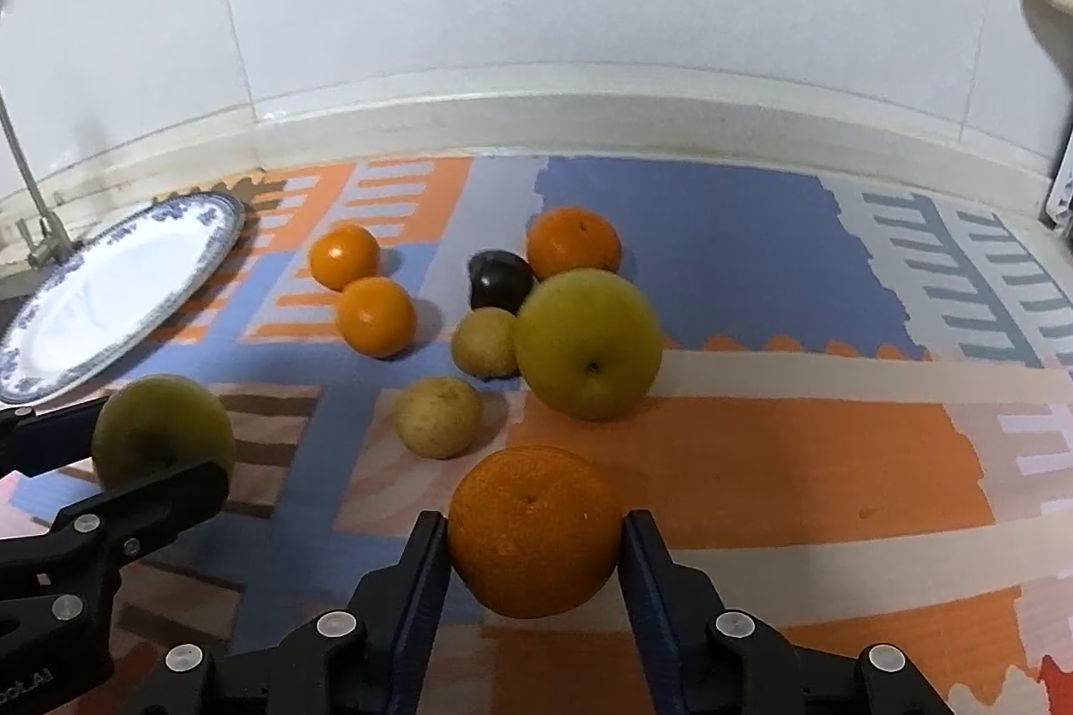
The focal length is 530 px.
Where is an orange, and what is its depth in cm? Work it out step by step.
Position in the image: (533, 513)
Edge pixels: (448, 531), (620, 531)
Size in pixels = 620 - 448 = 172 px
True size ~ 3.7 cm
Depth = focal length * true size / size in pixels = 530 * 3.7 / 172 = 11.4 cm
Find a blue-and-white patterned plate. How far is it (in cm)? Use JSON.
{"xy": [99, 305], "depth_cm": 25.9}
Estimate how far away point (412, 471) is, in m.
0.17
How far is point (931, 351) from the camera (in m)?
0.20
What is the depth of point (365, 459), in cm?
17.4
